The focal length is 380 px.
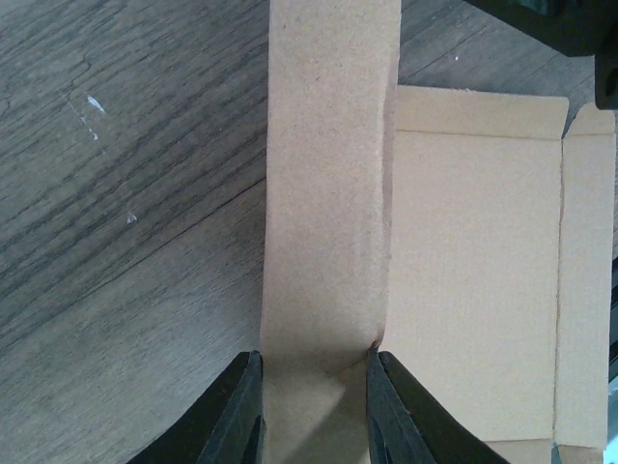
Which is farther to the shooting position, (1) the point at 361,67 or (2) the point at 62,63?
(2) the point at 62,63

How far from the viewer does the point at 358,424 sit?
0.296ft

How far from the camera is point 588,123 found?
0.240m

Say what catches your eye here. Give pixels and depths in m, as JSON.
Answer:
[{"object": "box floor", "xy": [473, 271], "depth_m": 0.227}]

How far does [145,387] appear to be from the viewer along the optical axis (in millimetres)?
207

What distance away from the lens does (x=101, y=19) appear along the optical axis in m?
0.201

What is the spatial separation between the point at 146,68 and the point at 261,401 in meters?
0.191

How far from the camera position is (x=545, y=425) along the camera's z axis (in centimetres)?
23.2

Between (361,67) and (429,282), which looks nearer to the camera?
(361,67)

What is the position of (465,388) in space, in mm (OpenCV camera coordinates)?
(92, 92, 227)

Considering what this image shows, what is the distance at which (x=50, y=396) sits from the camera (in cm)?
20.0

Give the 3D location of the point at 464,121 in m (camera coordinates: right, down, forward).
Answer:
(0.090, -0.068, 0.224)

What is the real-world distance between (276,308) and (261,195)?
0.136 meters

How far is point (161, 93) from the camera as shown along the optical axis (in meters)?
0.206

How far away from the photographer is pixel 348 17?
84mm

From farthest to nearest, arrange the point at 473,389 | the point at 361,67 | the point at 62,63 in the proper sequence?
the point at 473,389, the point at 62,63, the point at 361,67

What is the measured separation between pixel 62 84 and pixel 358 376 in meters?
0.213
